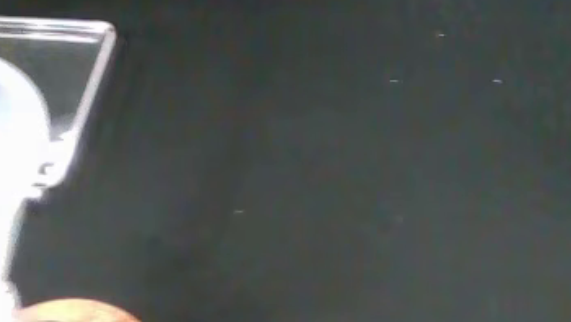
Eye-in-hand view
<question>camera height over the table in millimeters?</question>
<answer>337</answer>
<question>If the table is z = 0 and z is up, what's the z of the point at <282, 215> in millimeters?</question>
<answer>0</answer>
